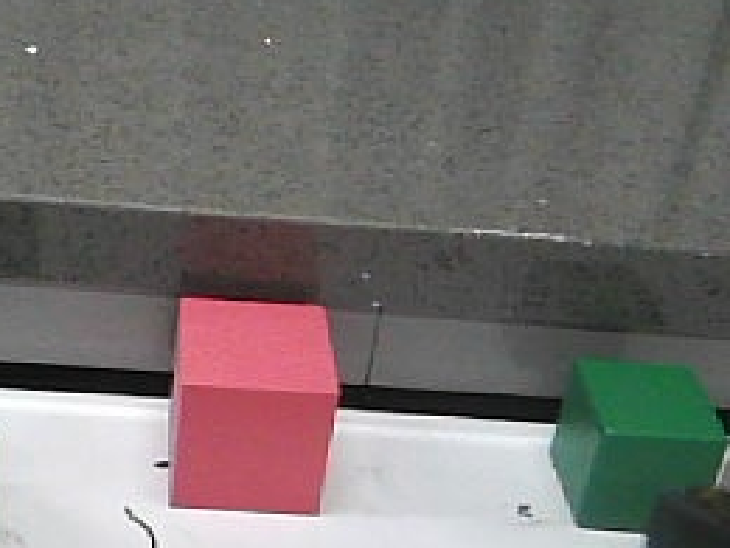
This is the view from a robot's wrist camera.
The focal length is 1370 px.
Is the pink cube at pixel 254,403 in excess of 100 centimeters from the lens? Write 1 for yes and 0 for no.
0
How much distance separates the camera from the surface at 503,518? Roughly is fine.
56 centimeters
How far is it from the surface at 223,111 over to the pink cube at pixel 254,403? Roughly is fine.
17 centimeters
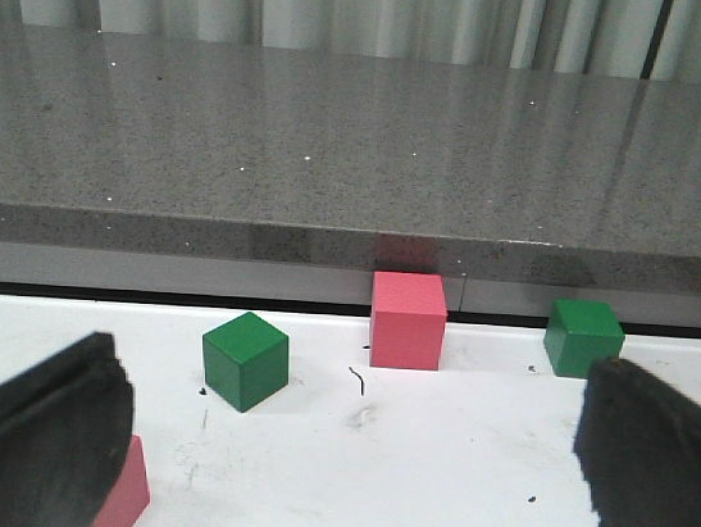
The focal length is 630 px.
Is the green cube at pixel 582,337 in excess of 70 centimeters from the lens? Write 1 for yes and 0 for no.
0
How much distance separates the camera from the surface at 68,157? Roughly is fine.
63 centimeters
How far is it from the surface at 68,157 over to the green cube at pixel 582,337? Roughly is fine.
51 centimeters
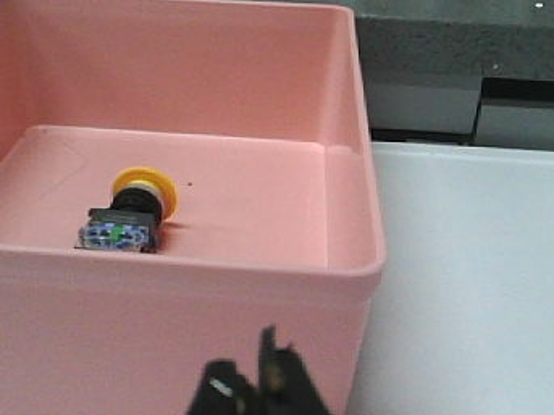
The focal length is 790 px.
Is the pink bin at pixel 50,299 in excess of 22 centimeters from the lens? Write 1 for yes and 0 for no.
1
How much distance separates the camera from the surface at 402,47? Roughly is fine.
56 centimeters
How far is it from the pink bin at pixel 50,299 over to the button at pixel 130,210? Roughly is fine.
16 centimeters
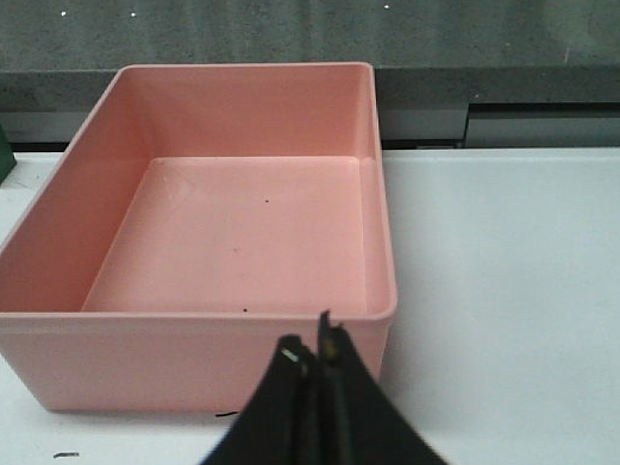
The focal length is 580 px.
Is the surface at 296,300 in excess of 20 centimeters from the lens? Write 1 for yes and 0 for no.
1
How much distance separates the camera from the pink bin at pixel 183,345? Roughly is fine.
33 centimeters
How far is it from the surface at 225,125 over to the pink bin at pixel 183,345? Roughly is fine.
31 centimeters
